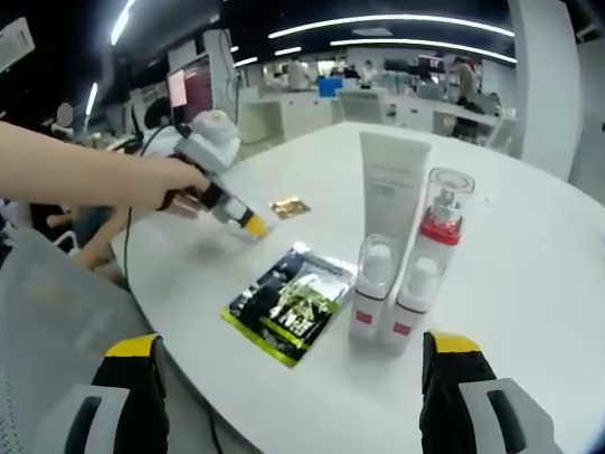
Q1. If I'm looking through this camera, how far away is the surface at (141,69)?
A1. 613 mm

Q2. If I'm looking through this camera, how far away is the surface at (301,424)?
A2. 158 mm

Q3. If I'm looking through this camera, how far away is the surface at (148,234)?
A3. 448 mm

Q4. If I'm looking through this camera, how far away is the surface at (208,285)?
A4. 314 mm

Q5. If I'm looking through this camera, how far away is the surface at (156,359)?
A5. 73 mm

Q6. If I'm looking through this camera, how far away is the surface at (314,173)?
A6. 601 mm

